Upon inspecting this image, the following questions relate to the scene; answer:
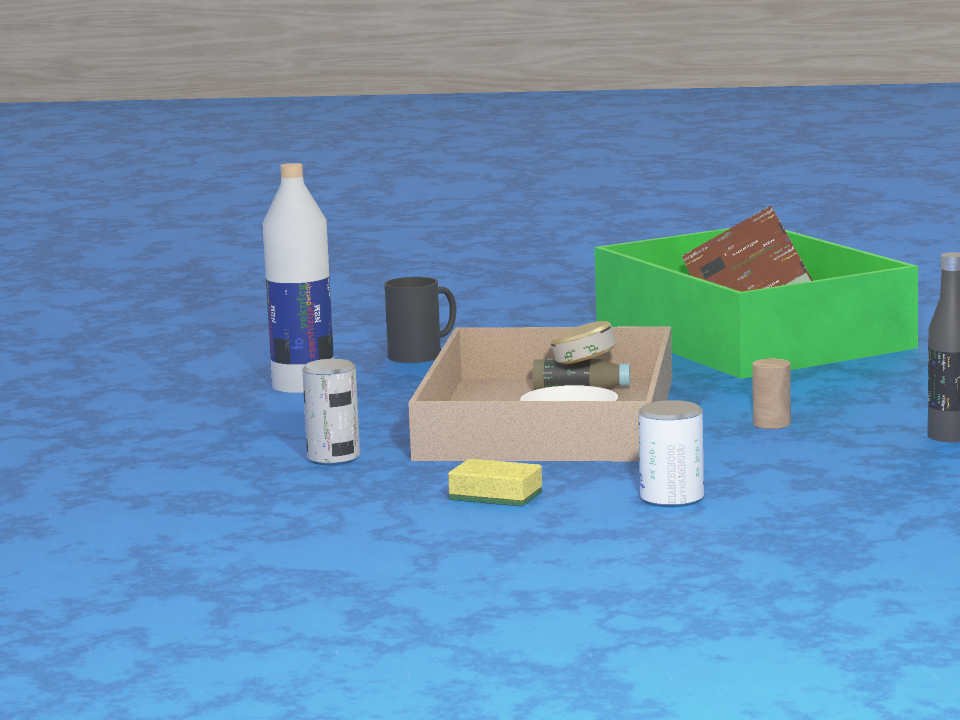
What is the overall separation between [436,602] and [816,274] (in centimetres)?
134.2

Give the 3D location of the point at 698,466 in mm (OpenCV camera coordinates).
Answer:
(252, 123, 2865)

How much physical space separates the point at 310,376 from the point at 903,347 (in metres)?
0.944

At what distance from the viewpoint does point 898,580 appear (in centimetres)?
259.1

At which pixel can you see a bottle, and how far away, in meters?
[580,374], 3.355 meters

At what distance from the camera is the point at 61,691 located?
2373 millimetres

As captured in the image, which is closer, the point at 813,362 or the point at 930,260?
the point at 813,362

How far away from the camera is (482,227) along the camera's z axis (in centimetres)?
455.8

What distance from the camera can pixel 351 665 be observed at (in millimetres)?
2411

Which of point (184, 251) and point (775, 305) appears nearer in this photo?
point (775, 305)

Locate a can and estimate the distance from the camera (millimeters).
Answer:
(331,411), 3064 millimeters

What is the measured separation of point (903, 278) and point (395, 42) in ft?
9.782

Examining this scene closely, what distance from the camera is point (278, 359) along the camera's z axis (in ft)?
11.288

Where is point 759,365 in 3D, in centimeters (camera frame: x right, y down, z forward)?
(35.6, 0.7, 316.4)

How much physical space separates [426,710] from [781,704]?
32.6 centimetres

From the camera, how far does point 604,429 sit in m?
3.049

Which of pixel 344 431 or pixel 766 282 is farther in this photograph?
pixel 766 282

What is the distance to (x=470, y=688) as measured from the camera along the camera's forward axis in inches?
92.17

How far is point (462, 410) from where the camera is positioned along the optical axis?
3.067m
